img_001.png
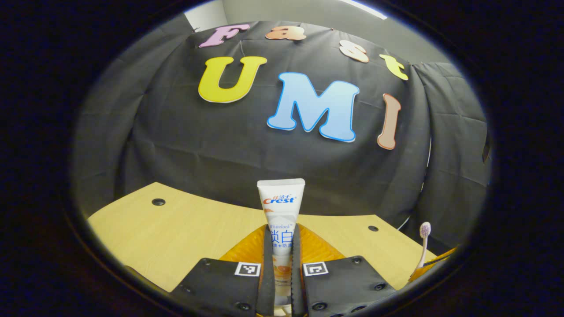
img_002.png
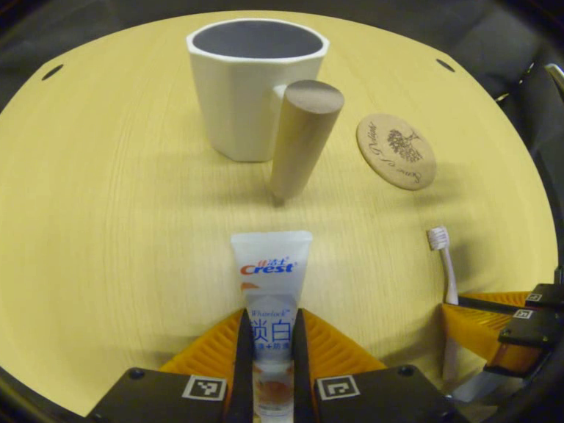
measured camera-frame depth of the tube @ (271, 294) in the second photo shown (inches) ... 6
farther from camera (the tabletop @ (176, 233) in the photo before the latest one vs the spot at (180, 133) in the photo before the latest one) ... spot at (180, 133) in the photo before the latest one
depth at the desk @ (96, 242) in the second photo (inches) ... 6
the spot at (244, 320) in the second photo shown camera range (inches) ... 5
